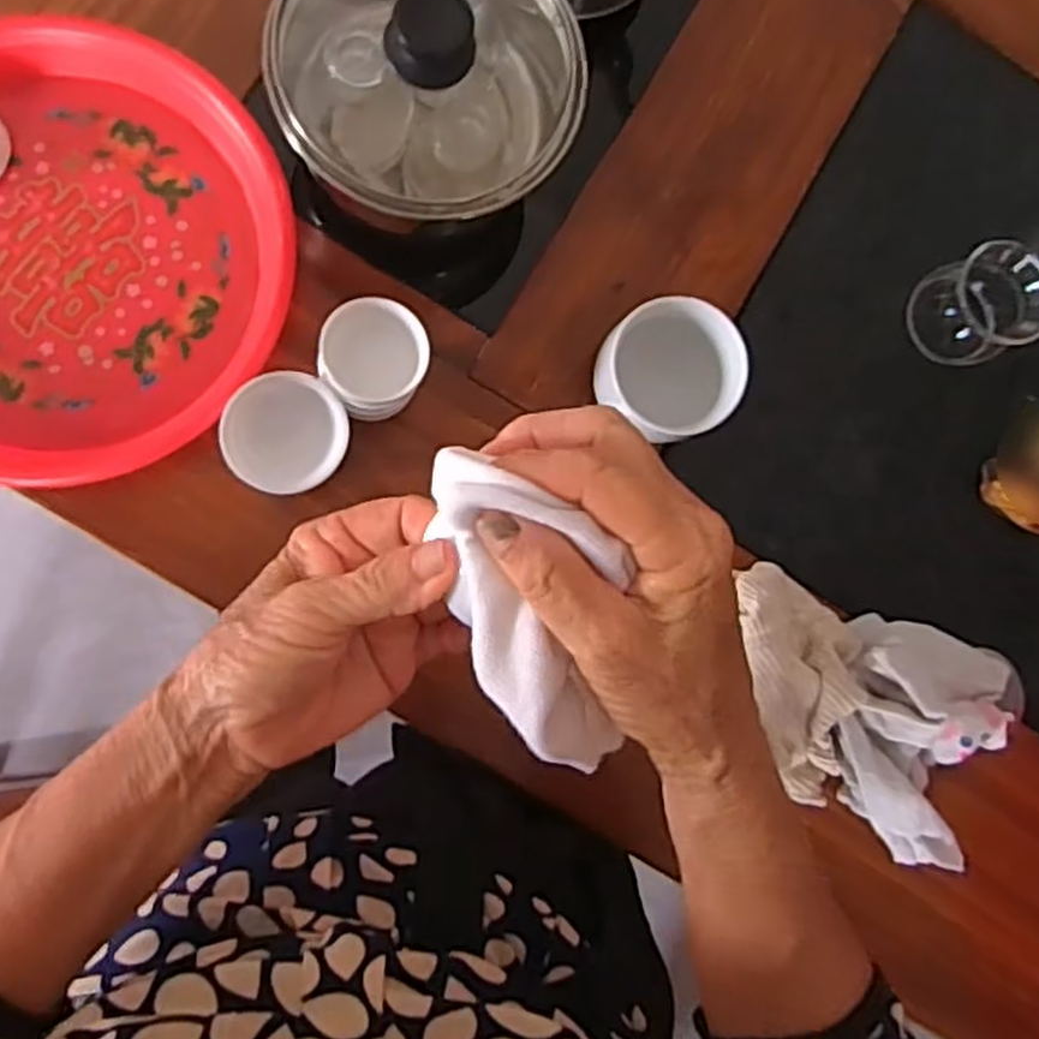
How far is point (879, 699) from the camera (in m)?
0.484
